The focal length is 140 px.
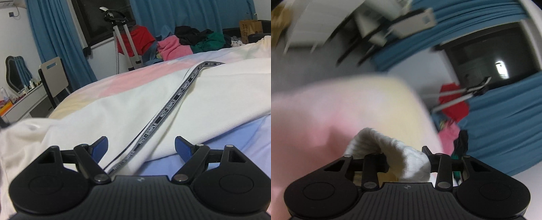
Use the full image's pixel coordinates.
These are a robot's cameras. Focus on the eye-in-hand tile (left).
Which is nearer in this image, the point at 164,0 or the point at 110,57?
the point at 164,0

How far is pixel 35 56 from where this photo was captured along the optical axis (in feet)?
5.267

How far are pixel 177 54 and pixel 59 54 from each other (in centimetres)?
162.4

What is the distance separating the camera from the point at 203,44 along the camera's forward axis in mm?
888

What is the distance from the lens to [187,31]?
1087mm

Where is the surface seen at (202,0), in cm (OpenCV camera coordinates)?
(67.9, -114.4, 93.7)

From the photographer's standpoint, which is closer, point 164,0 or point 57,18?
point 164,0

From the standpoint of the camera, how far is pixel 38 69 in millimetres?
1023

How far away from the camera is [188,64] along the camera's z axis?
1.389 feet

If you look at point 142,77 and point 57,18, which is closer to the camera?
point 142,77

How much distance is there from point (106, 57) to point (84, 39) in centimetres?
45.3

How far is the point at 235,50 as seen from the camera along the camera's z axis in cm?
39.9

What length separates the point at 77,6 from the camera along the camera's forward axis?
136.0cm

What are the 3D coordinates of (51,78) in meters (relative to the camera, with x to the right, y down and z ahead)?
(-0.853, -0.317, 1.171)

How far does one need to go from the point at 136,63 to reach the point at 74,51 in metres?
0.944

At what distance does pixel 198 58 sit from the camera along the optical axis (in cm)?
43.8

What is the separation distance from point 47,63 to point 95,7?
1.002 metres
